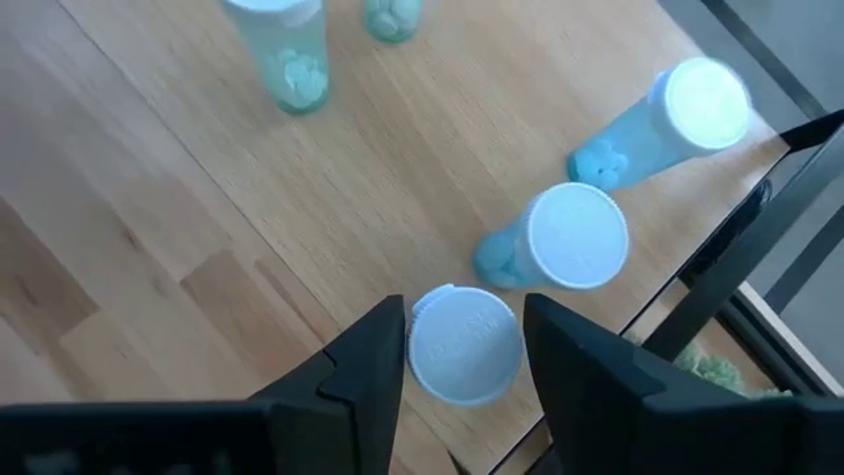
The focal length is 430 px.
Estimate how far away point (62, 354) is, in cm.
26.4
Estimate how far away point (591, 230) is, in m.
0.10
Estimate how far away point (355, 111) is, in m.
0.17
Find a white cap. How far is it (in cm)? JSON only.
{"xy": [464, 347], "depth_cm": 9.3}
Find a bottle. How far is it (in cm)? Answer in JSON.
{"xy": [687, 120], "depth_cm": 11.1}
